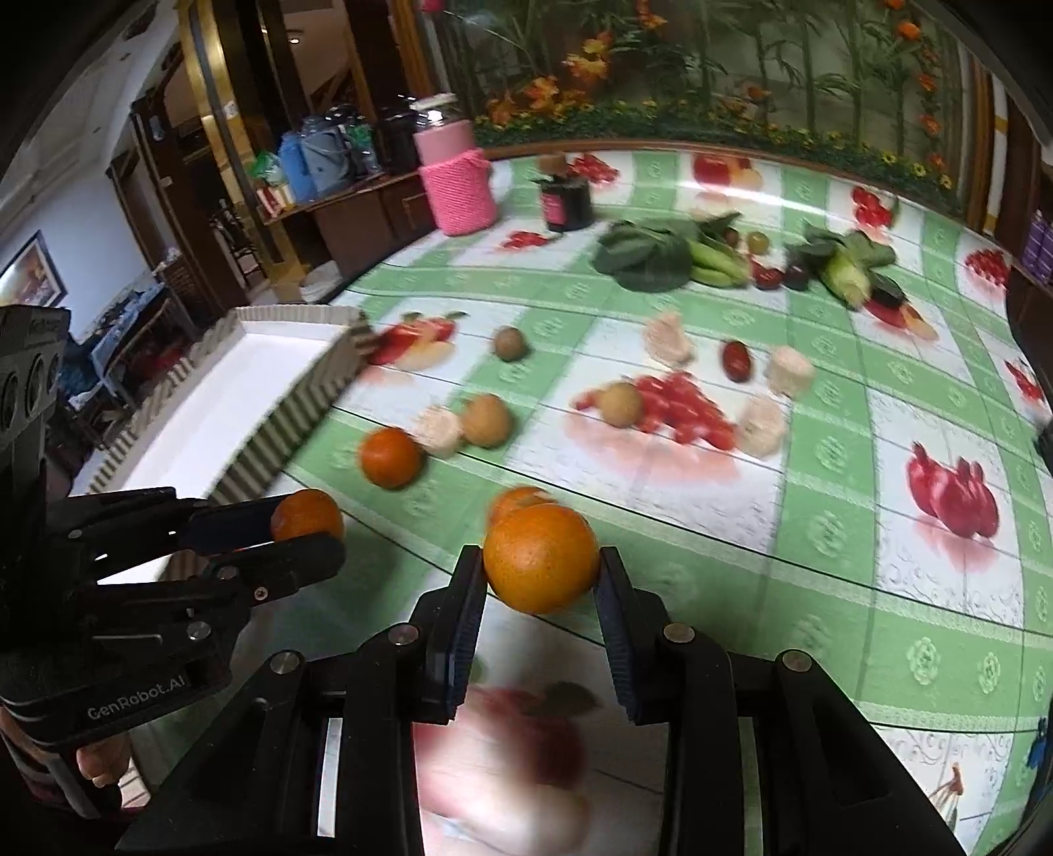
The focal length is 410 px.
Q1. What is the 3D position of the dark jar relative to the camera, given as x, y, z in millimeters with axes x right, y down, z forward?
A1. (29, -273, 359)

